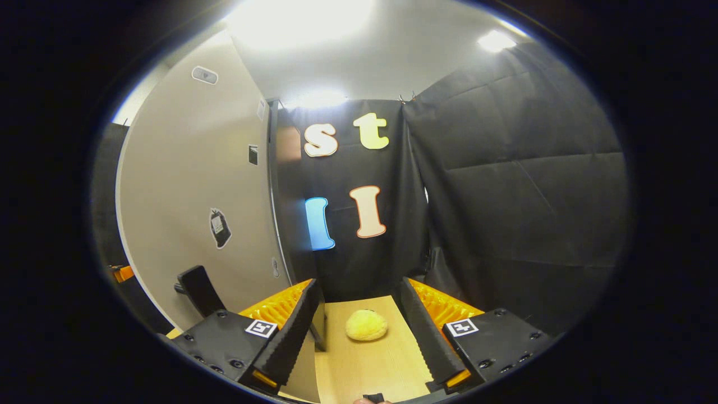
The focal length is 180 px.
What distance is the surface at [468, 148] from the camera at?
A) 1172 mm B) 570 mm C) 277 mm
B
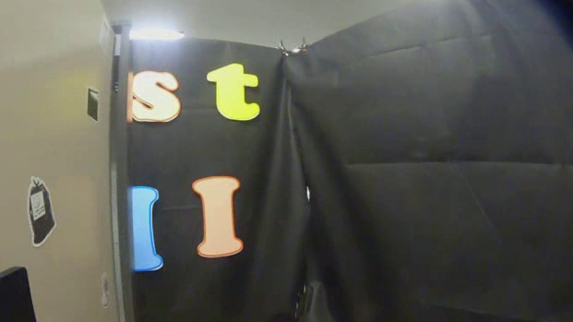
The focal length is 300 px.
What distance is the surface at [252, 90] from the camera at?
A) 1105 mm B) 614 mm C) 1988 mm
A
